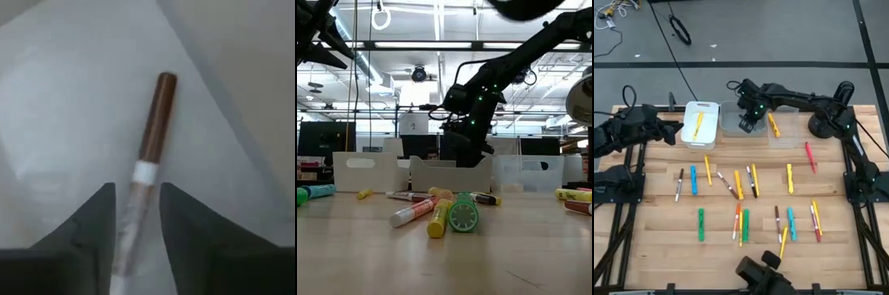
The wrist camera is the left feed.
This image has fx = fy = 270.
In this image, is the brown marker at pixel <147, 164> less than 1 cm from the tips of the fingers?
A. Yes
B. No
B. No
